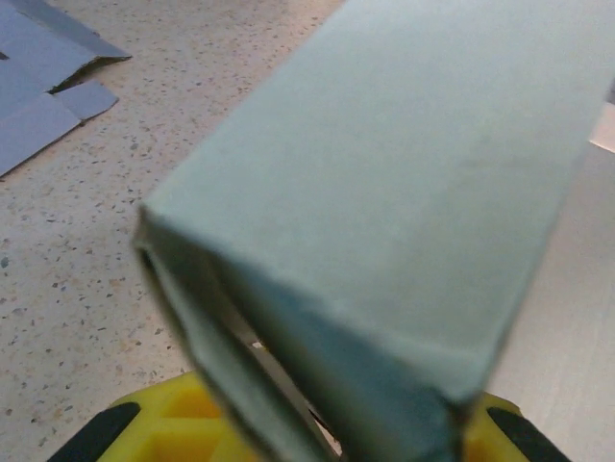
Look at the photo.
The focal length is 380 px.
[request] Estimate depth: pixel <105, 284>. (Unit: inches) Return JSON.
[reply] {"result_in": 6.6}
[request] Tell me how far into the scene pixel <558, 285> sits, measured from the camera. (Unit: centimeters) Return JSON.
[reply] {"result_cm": 16.9}
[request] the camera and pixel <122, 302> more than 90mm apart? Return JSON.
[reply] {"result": true}
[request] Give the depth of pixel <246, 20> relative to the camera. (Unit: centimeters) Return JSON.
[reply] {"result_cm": 28.3}
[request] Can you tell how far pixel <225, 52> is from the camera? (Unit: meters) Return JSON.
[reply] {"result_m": 0.261}
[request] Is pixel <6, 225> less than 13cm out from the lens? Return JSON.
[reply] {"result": false}
